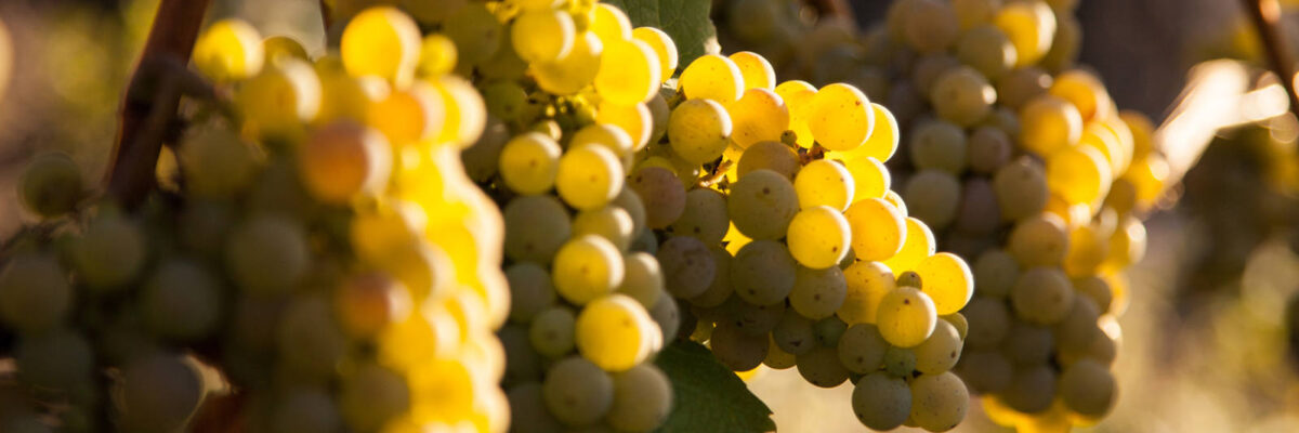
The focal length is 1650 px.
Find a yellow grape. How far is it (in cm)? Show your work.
Position in the image: (344, 162)
Endpoints: (299, 169), (391, 156)
Size in the image = √((391 - 299)² + (169 - 156)²) = 93 px
Physical size ≈ 1.4 cm
Depth = focal length · physical size / size in the image = 1650 · 1.4 / 93 = 24.8 cm
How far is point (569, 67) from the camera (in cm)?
31.4
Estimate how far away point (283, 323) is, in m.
0.25
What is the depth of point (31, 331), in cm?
26.5
